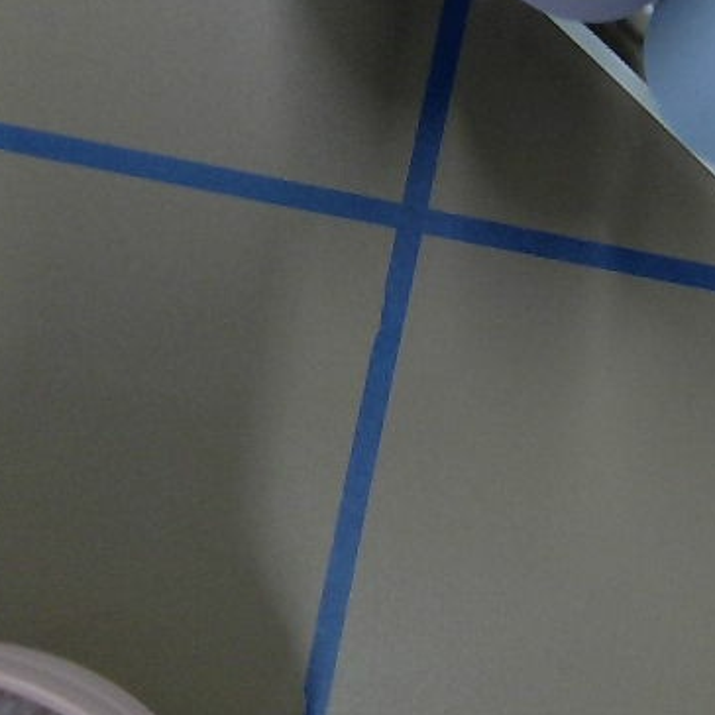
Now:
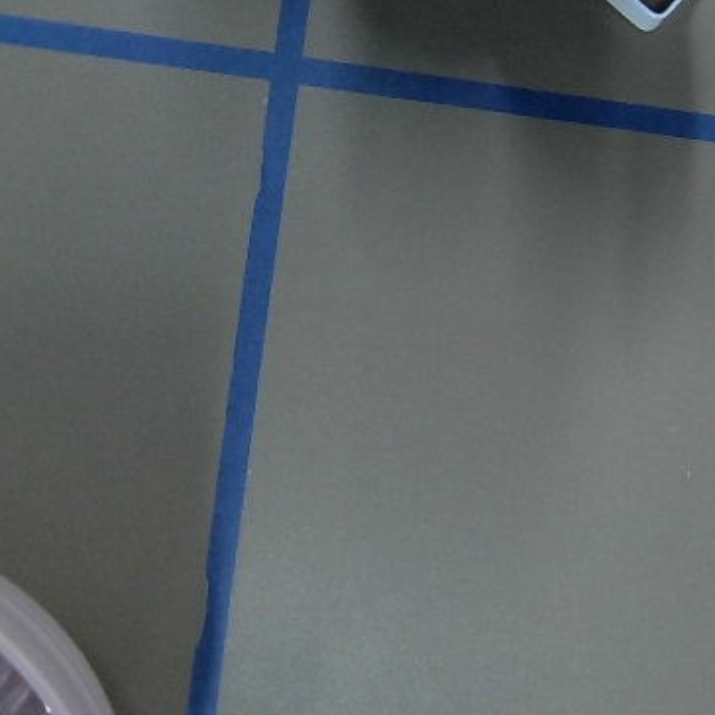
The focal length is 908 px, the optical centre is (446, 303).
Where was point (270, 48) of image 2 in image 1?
[398, 199]
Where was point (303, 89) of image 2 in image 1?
[426, 238]
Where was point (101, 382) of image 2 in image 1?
[219, 501]
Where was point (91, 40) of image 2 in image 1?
[234, 181]
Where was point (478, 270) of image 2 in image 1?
[577, 416]
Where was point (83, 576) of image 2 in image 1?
[189, 686]
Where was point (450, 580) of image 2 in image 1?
[533, 711]
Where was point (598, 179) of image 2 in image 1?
[694, 338]
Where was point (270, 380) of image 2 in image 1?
[376, 509]
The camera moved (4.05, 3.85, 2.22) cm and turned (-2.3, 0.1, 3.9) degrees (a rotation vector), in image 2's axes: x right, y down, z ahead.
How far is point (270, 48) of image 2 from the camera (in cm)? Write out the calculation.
Same point in image 1: (398, 199)
Lens distortion: small
Without the rotation = (398, 199) rotated by (2.3, -0.1, -3.9) degrees = (388, 165)
Shift in x = 388 − 270 = 118 px
Pixels from centre = 388 − 446 = -58 px
Depth = (focal length × move right − pixels from centre × move ahead) ÷ shift = (908 × 4.05 − (-58) × 2.22) ÷ 118 = (3677.4 − (-128.76)) ÷ 118 = 3806.16 ÷ 118 = 32.3 cm
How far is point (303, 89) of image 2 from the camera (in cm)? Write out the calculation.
Same point in image 1: (426, 238)
Lens distortion: small
Without the rotation = (426, 238) rotated by (2.3, -0.1, -3.9) degrees = (419, 203)
Shift in x = 419 − 303 = 116 px
Pixels from centre = 419 − 446 = -27 px
Depth = (focal length × move right − pixels from centre × move ahead) ÷ shift = (908 × 4.05 − (-27) × 2.22) ÷ 116 = (3677.4 − (-59.94)) ÷ 116 = 3737.34 ÷ 116 = 32.2 cm
